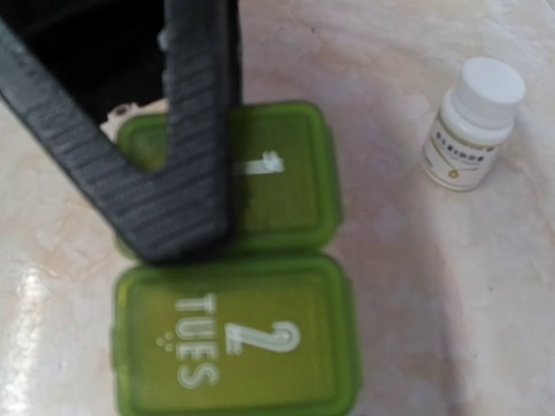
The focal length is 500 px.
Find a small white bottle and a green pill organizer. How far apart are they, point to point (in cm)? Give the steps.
Small white bottle: pixel (472, 124), depth ~ 20.0 cm
Green pill organizer: pixel (240, 338), depth ~ 8.0 cm
Difference in the image plane ~ 11.3 cm
Depth difference = 20.0 - 8.0 = 12.0 cm
Straight-line distance = sqrt(difference in the image plane**2 + depth difference**2) = sqrt(11.3**2 + 12.0**2) = 16.5 cm
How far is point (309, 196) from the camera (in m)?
0.09
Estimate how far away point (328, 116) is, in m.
0.26
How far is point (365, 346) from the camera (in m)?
0.19
